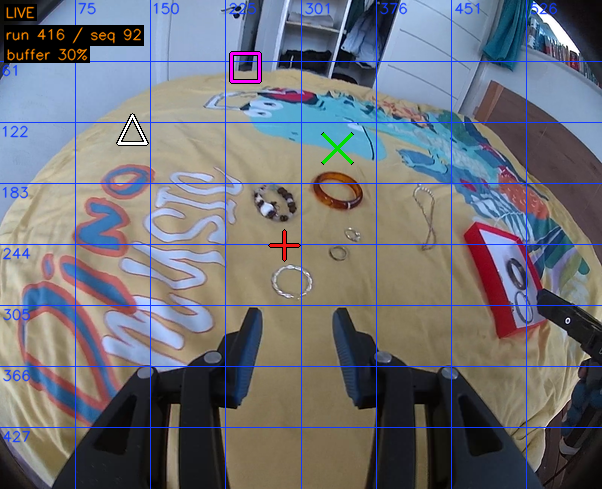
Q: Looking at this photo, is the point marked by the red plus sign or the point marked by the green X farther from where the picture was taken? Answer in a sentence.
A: In terms of distance to the camera, between the point marked by the red plus sign and the point marked by the green X the larger belongs to the point marked by the green X.
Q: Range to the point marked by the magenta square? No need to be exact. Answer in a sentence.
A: The depth of the point marked by the magenta square is 1327 millimeters.
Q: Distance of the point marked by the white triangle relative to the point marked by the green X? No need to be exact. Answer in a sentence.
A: The distance from the point marked by the green X to the point marked by the white triangle is 469 millimeters.
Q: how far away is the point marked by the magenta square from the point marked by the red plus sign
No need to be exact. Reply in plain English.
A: Straight-line distance, the point marked by the red plus sign to the point marked by the magenta square: 1824 millimeters.
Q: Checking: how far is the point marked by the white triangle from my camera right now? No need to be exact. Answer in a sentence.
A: The depth of the point marked by the white triangle is 373 millimeters.
